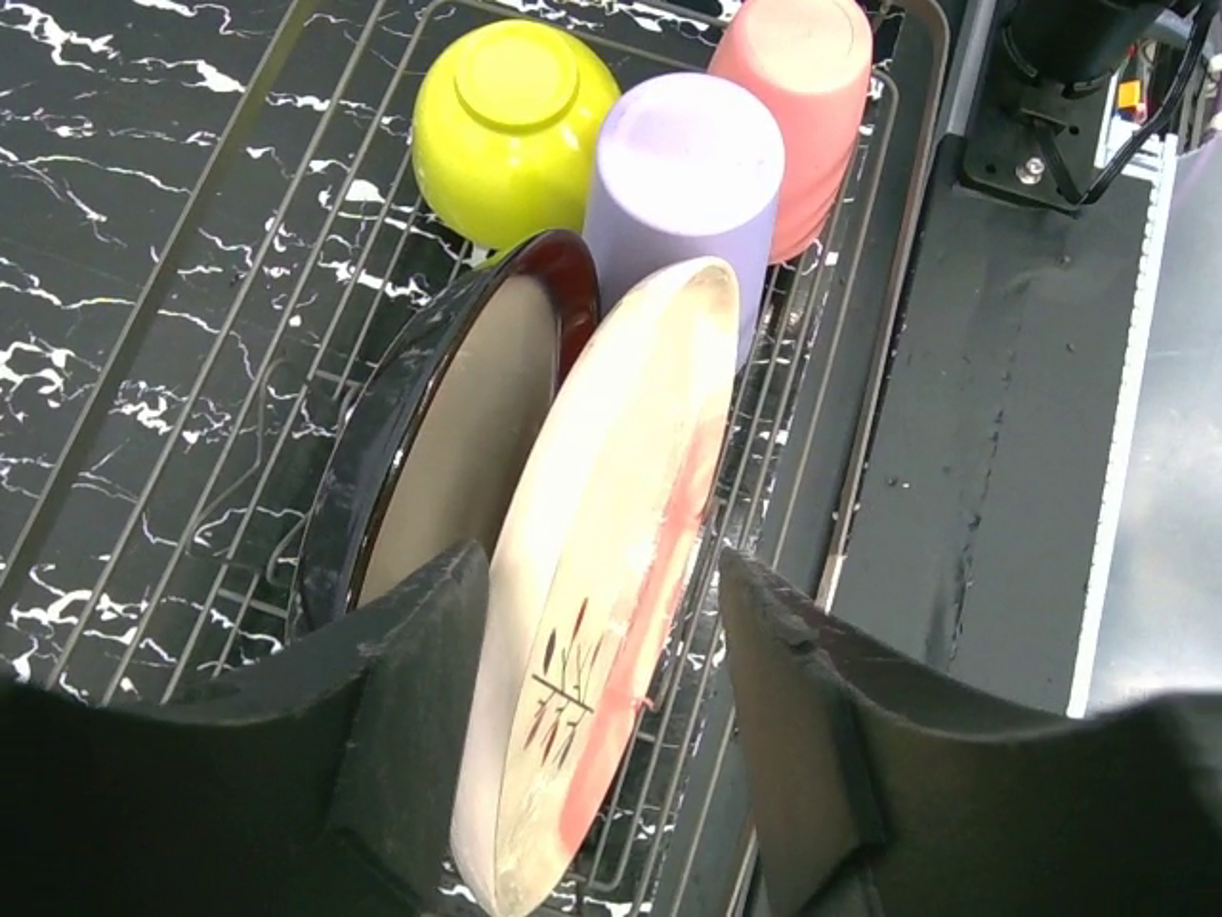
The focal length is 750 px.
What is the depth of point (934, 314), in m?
0.39
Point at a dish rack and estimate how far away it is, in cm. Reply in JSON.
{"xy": [142, 593], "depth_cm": 34.6}
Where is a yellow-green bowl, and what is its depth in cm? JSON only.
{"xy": [516, 100], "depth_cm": 31.9}
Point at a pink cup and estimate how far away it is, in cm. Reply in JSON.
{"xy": [799, 52], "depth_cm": 26.9}
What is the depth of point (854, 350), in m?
0.39
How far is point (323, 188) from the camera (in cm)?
39.7
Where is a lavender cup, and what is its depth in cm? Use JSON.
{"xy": [690, 157], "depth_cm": 23.3}
